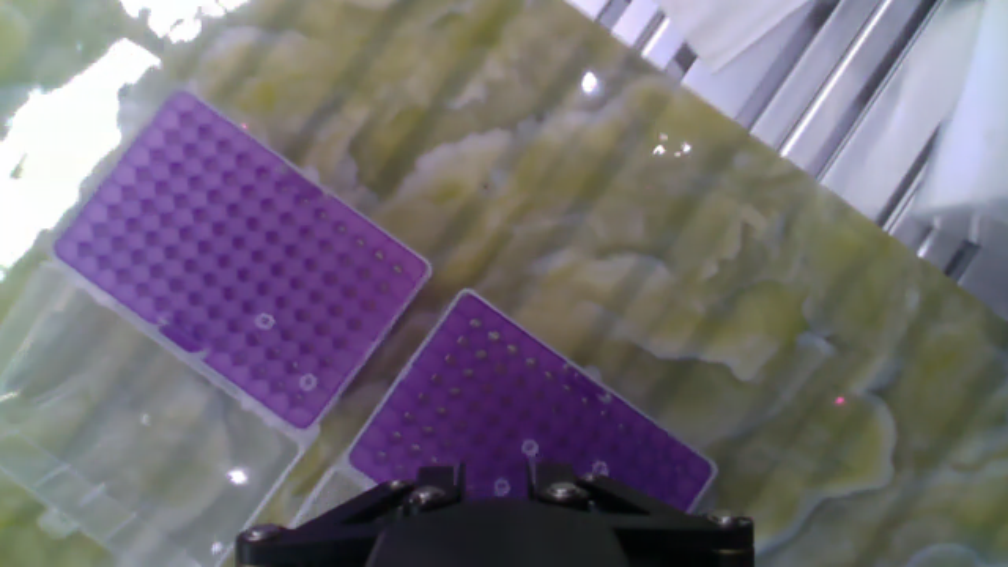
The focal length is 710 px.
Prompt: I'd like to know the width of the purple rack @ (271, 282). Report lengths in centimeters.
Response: About 7.9 cm

